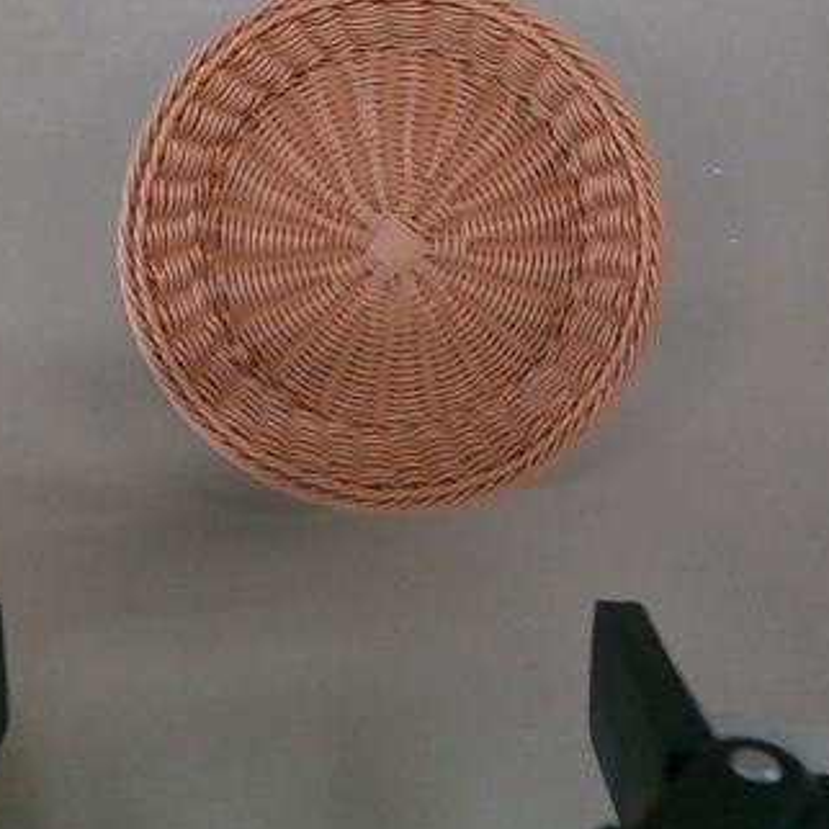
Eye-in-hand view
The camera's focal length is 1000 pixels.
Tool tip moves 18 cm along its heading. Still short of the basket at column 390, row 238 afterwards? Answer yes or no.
yes
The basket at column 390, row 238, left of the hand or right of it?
right
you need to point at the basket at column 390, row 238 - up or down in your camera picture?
up
